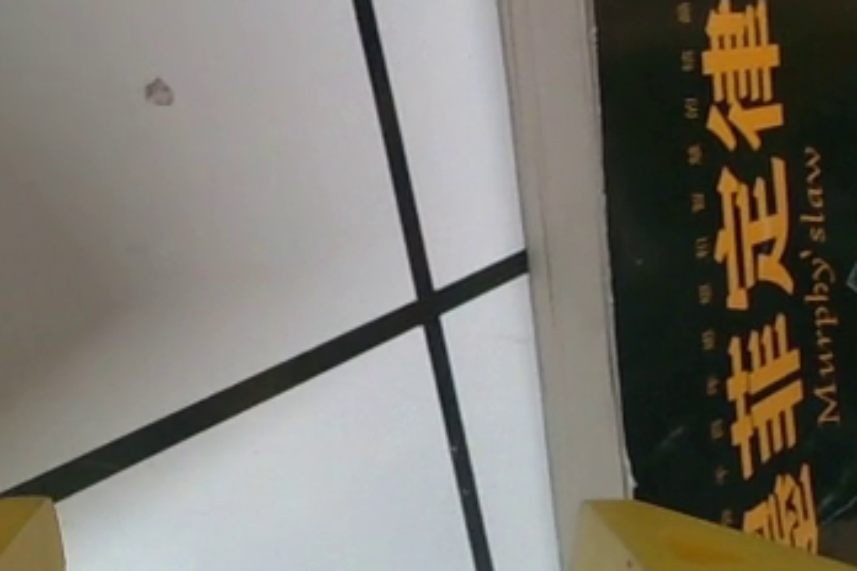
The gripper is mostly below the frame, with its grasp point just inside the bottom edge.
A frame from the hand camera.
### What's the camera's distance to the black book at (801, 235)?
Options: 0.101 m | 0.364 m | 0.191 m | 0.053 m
0.191 m

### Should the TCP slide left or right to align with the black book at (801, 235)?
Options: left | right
right

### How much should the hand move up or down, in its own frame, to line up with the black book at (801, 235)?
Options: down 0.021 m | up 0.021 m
down 0.021 m

